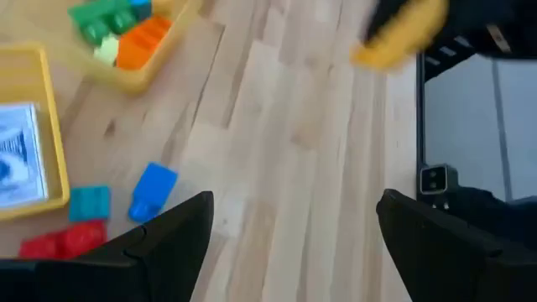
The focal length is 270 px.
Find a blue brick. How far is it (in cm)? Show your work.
Location: (154, 188)
Edges: (136, 221), (164, 167)
Apparent size = sqrt((164 - 136)^2 + (221 - 167)^2) = 61 px
Real size: about 6.0 cm
Distance = focal length * real size / apparent size = 270 * 6.0 / 61 = 26.6 cm
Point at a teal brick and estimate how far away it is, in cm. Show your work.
Location: (89, 202)
Edges: (88, 186), (90, 219)
Apparent size = sqrt((90 - 88)^2 + (219 - 186)^2) = 33 px
Real size: about 3.2 cm
Distance = focal length * real size / apparent size = 270 * 3.2 / 33 = 26.2 cm
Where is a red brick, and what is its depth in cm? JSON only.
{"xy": [64, 240], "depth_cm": 23.6}
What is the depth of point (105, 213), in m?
0.264
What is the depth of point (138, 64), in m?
0.284
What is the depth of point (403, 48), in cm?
17.2
